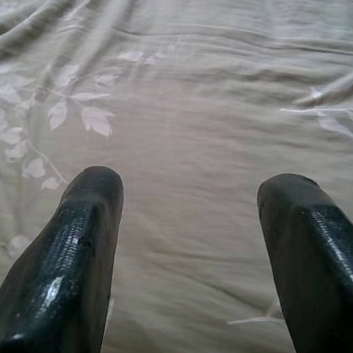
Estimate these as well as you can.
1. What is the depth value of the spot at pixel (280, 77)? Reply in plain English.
396mm.
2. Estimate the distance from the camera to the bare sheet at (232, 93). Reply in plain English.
It's about 384mm away.
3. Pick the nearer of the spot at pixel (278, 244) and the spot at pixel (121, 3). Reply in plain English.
I'd say the spot at pixel (278, 244).
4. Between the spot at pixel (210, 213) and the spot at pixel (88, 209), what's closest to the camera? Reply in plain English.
That's the spot at pixel (88, 209).
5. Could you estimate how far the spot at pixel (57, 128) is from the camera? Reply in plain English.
About 357mm.
